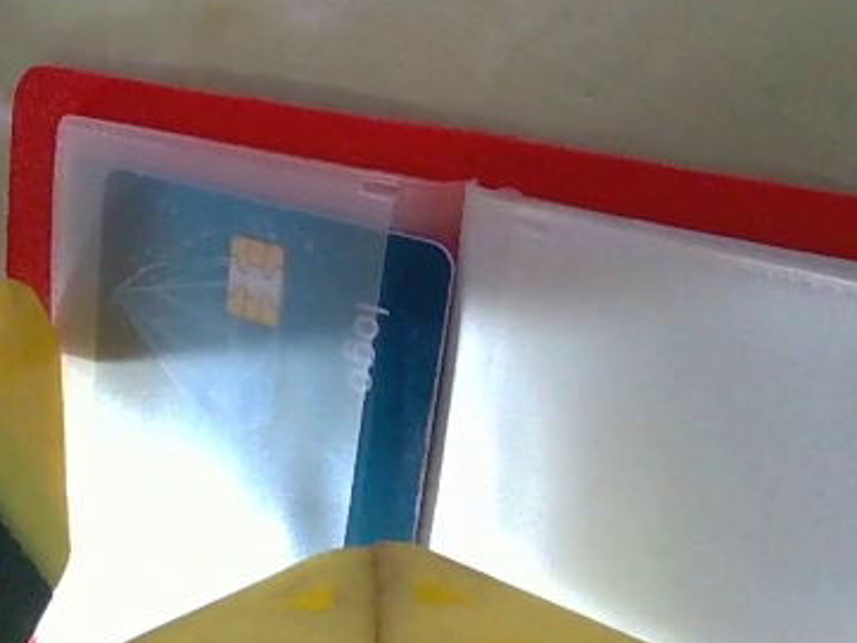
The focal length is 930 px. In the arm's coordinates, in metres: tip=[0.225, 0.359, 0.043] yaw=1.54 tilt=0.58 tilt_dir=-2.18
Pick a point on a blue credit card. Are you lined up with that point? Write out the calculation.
Blue credit card: pixel (290, 323)
Where the gripper would land: (472, 499)
Gap right in the picture ≈ -0.027 m
Gap up in the picture ≈ 0.019 m
Picture right, in the arm's axes = (cos(yaw), sin(yaw)) = (cos(1.54), sin(1.54)) = (0.031, 1.000)
Picture up, in the arm's axes = (-sin(yaw), cos(yaw)) = (-1.000, 0.031)
Move = gap right * picture right + gap up * picture up = -0.027 * (0.031, 1.000) + 0.019 * (-1.000, 0.031) = (-0.020, -0.026) m
Target = tip + move = (0.225, 0.359) + (-0.020, -0.026) = (0.205, 0.333) m
Length of the move = sqrt((-0.020)^2 + (-0.026)^2) = 0.033 m
Lined up (within 0.02 m)? 0.033 >= 0.02, so no
